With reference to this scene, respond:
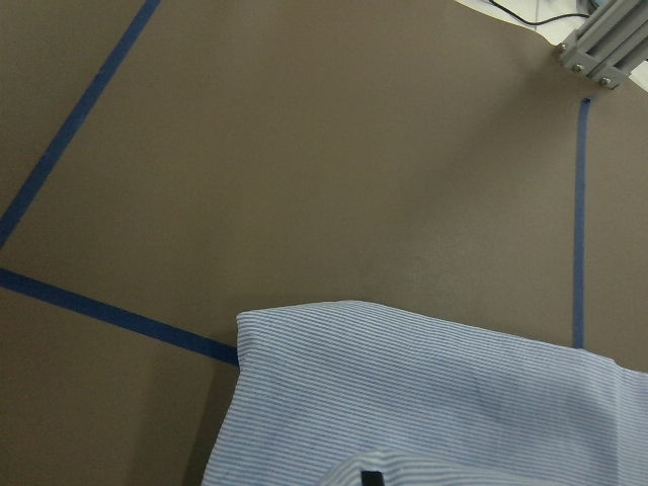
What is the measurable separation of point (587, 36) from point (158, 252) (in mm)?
432

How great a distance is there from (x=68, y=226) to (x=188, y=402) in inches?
5.20

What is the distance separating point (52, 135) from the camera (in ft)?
1.023

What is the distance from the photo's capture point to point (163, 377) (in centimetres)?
27.4

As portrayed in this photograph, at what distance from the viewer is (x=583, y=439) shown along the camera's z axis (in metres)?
0.302

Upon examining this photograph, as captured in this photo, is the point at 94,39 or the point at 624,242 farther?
the point at 624,242

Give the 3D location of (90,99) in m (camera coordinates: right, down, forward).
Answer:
(-0.163, -0.102, 0.329)

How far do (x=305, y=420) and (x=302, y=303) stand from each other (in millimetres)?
76

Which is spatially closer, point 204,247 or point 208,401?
point 208,401

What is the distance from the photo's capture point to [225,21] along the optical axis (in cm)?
38.7

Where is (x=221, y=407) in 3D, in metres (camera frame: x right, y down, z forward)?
(-0.060, 0.095, 0.276)

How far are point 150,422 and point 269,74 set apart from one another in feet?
0.882

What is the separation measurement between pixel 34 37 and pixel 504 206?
38.1cm

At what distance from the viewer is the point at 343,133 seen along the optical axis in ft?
1.236

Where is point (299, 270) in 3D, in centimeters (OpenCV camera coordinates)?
(-1.7, 1.7, 32.2)

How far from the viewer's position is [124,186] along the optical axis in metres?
0.311

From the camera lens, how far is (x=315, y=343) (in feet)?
0.950

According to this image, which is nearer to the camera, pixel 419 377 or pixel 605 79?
pixel 419 377

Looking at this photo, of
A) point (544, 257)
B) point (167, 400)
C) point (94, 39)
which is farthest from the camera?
point (544, 257)

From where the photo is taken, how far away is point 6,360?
0.256 m

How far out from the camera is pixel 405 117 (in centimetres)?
40.0

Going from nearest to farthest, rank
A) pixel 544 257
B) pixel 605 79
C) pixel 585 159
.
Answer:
pixel 544 257
pixel 585 159
pixel 605 79

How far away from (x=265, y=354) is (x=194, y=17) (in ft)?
0.913
